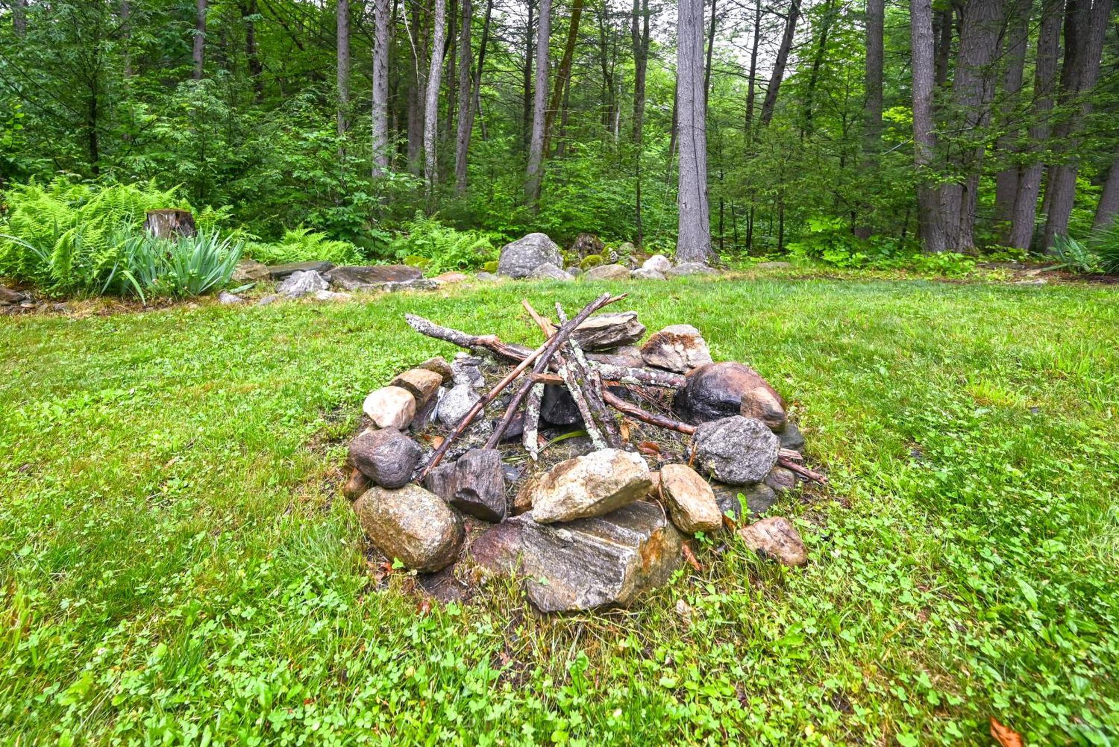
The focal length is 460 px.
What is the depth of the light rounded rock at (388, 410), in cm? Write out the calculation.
Endpoints: (362, 407), (415, 407)
Actual size ≈ 28.8 cm
Size in the image = 415 − 362 = 53 px
Depth = focal length × actual size / size in the image = 460 × 28.8 / 53 = 250.0 cm
